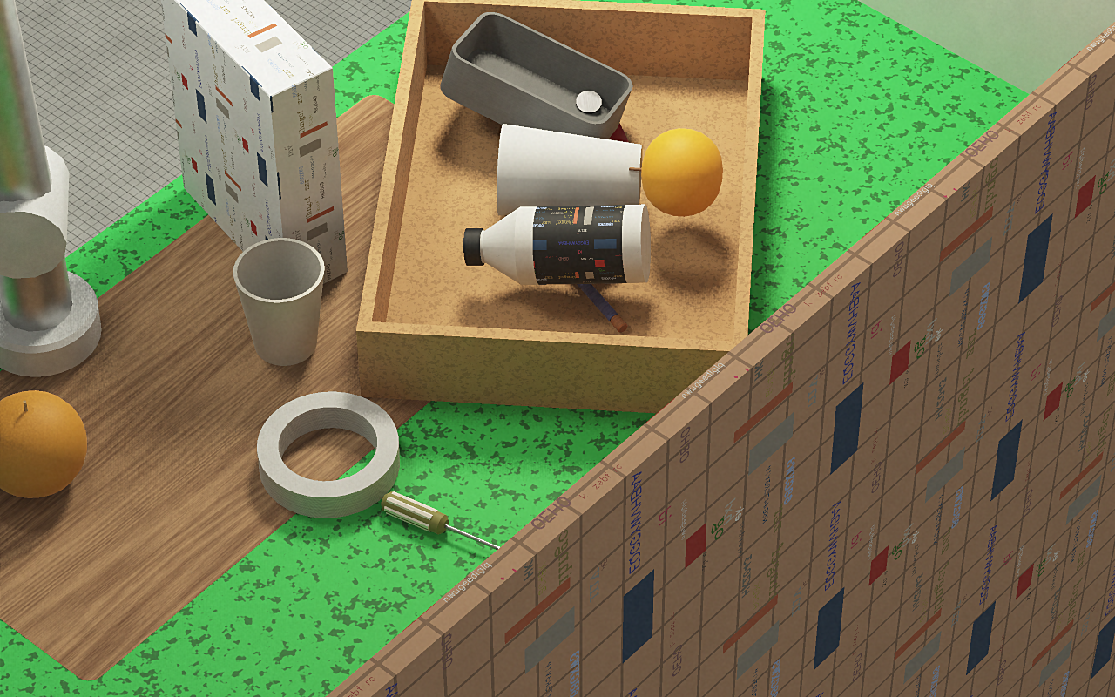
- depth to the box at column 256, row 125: 2.52 m
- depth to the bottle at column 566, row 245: 2.56 m
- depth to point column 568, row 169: 2.63 m
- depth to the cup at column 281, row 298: 2.60 m
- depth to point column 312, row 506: 2.46 m
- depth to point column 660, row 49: 2.79 m
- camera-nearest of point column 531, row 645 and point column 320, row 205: Point column 531, row 645
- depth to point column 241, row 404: 2.55 m
